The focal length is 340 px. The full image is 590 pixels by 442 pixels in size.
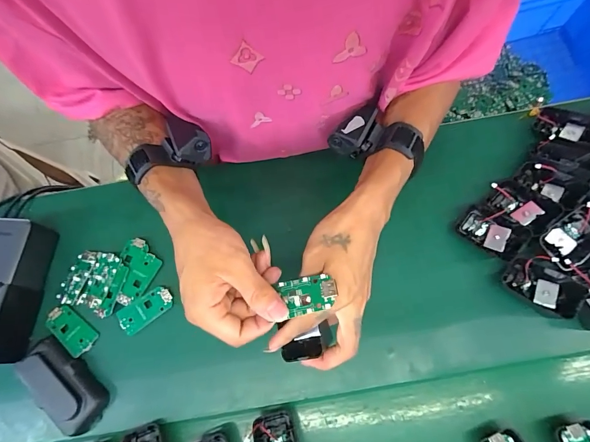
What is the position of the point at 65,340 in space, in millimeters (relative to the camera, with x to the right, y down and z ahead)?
(-261, 136, 382)

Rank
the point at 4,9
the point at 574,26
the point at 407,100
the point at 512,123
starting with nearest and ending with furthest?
the point at 4,9, the point at 407,100, the point at 512,123, the point at 574,26

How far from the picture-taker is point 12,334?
0.368 meters

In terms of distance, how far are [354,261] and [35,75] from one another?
1.177 ft

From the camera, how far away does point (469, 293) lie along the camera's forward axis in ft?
1.258

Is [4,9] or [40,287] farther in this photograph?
[40,287]

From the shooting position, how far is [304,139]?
39.2 centimetres

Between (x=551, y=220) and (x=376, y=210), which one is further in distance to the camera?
(x=551, y=220)

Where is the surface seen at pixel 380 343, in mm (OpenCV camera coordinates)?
(94, 135, 374)

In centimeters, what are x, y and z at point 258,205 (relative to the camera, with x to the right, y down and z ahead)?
(-4.8, -2.1, 45.1)

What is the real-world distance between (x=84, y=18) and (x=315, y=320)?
28.8 cm

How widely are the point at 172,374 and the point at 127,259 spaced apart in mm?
147

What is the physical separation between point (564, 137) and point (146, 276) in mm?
537

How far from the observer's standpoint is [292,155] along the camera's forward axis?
441 millimetres

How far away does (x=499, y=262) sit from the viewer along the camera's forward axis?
38.0 centimetres

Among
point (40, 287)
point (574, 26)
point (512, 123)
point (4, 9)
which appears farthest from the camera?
point (574, 26)

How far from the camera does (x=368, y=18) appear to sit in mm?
242

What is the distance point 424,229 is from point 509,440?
226 mm

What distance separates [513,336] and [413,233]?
150 mm

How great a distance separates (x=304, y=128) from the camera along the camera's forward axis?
0.364m

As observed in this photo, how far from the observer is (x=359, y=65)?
284 millimetres

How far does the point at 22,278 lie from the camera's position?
0.380 m

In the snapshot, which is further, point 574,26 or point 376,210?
point 574,26
